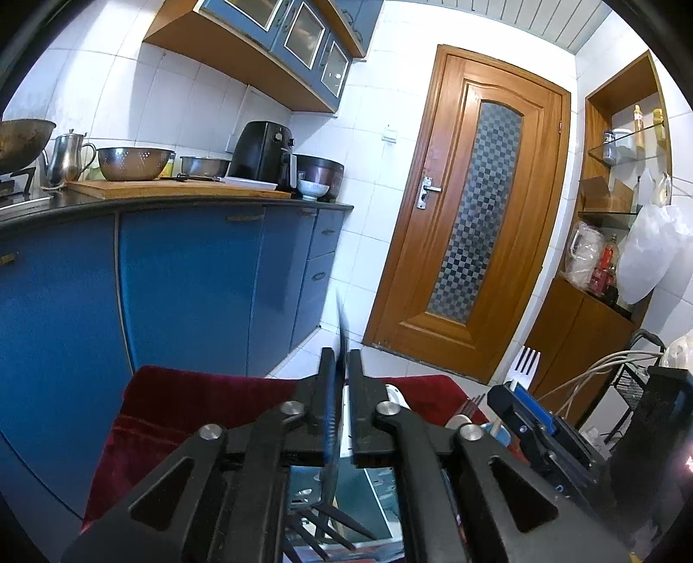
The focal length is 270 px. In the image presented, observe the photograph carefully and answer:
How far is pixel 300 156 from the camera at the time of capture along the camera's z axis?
3.909 feet

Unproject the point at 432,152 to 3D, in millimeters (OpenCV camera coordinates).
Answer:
(466, -731, 1242)

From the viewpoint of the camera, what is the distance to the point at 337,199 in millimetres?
1474

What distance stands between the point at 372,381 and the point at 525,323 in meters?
1.569

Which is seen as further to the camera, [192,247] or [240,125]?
[240,125]

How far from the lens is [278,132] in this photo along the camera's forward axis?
91.1 centimetres

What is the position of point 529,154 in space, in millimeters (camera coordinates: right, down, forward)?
(1012, -736, 1063)

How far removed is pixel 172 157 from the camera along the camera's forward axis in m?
0.746

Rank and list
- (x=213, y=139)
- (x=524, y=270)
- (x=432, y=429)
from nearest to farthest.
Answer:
(x=432, y=429), (x=213, y=139), (x=524, y=270)

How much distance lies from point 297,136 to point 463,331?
60.90 inches

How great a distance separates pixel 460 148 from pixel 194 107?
1.306 metres

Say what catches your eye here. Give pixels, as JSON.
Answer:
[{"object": "blurred metal utensil", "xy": [342, 333]}]

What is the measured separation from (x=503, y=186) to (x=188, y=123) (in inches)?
60.75

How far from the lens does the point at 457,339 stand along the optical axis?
1455mm

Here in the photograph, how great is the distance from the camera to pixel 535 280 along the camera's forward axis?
47.85 inches

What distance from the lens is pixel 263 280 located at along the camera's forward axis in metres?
0.875

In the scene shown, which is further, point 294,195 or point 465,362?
point 465,362

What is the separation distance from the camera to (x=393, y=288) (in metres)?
1.502
